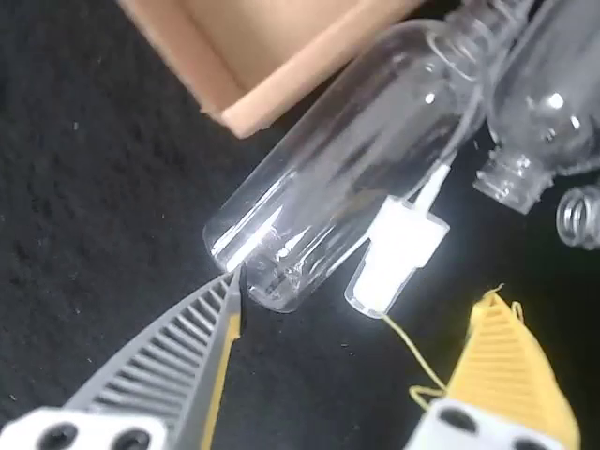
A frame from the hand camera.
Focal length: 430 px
### Estimate the real-world distance between pixel 202,57 and pixel 127,399.
Roughly 10.4cm in a straight line.

### pixel 432,364 vs pixel 202,57, which is further away
The farther one is pixel 432,364.

### Distance of pixel 223,422 from the lens?
The camera is 19.1cm from pixel 223,422.

### What depth would a depth sensor at the camera report for pixel 127,399?
The depth is 8.1cm.

### Pixel 291,371 is further than pixel 322,182 by how much?
Around 4.6cm, I think.

